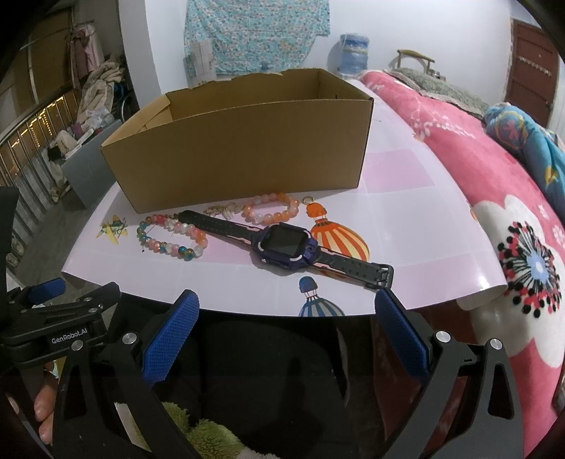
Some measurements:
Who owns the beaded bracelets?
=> I can't tell from the photo who owns them.
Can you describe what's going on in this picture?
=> A gripper is reaching toward a small table in a bedroom, where a few accessories lie in front of an open brown box, with a floral-covered bed to the right.
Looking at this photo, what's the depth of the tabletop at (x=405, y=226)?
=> roughly 20.8 cm
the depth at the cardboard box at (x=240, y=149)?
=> roughly 21.0 cm
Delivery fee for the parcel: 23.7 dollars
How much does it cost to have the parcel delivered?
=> The delivery fee is 23.7 dollars.
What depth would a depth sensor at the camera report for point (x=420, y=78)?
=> roughly 52.1 cm
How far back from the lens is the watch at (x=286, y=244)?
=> roughly 18.8 cm
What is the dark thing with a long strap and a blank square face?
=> A wristwatch.
